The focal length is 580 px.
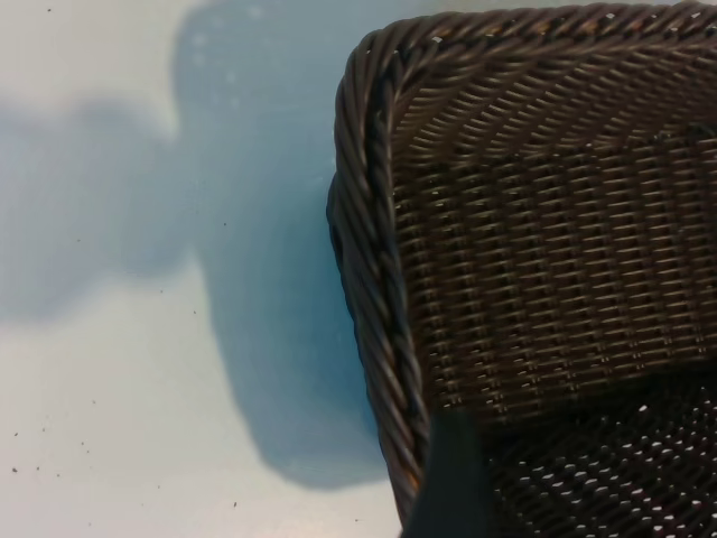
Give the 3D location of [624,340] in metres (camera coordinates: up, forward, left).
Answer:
(-0.023, 0.157, -0.070)

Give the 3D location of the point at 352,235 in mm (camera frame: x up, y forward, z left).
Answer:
(3, 106, 2)

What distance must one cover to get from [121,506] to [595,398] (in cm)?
11.8

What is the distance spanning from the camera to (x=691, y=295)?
0.528 feet

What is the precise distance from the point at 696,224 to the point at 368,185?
0.357ft

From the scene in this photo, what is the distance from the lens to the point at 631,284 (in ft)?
0.52

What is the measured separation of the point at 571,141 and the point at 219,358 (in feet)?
0.34

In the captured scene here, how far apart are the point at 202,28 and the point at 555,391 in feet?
0.41

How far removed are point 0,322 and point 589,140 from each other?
0.14 m

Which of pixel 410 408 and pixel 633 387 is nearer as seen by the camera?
pixel 410 408

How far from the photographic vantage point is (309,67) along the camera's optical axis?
0.485 feet

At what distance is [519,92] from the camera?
0.13m

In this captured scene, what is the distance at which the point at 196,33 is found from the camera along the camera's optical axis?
0.454ft

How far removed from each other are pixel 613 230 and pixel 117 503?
0.451 ft

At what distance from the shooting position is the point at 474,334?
0.15 metres

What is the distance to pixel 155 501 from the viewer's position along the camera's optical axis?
0.13 metres

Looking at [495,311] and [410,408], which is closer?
[410,408]

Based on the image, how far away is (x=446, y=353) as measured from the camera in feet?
0.47

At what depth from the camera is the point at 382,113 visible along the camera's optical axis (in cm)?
10.5

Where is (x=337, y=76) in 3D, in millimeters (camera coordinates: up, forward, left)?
(46, 150, 7)
